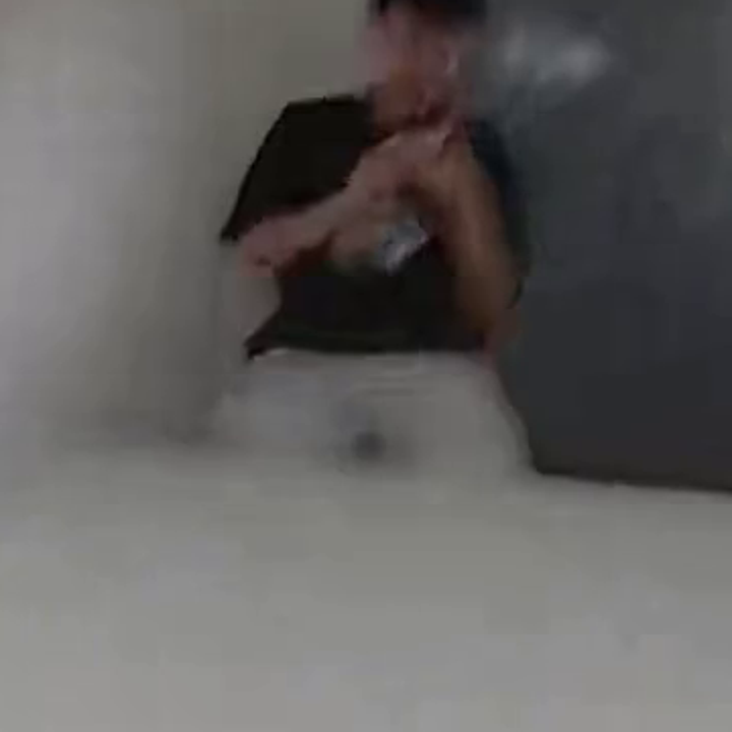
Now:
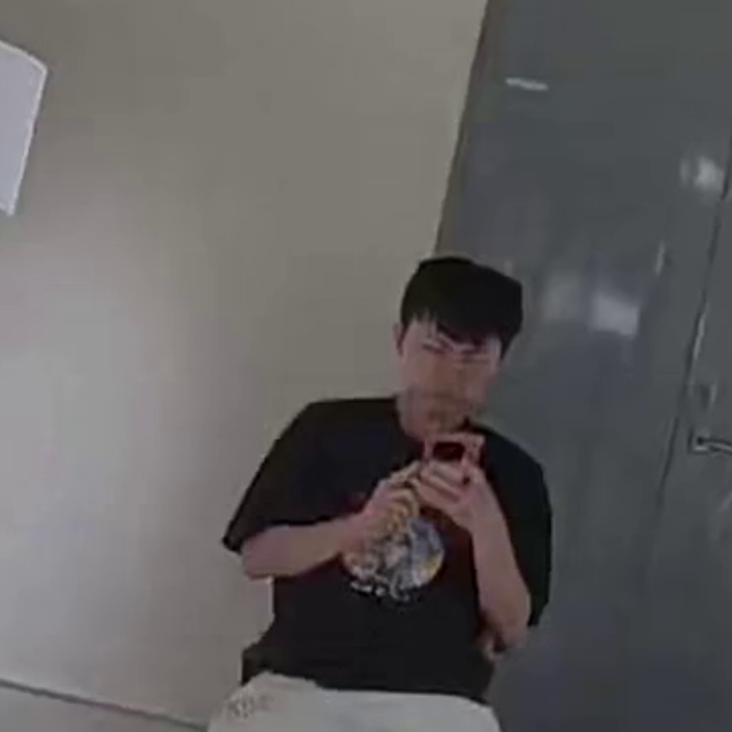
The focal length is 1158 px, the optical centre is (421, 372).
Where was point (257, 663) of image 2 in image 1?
[258, 347]
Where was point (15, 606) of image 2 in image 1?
[23, 351]
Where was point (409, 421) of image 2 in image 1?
[386, 111]
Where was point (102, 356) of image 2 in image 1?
[87, 98]
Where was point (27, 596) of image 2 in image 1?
[34, 340]
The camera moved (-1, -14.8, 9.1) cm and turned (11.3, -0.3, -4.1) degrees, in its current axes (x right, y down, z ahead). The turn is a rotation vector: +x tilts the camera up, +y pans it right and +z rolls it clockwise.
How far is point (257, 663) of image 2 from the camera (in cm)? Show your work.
Same point in image 1: (258, 347)
Lens distortion: too large to triangulate
Depth ≈ 176.8 cm
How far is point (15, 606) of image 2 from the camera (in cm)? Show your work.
Same point in image 1: (23, 351)
Lens distortion: too large to triangulate
Depth ≈ 273.2 cm
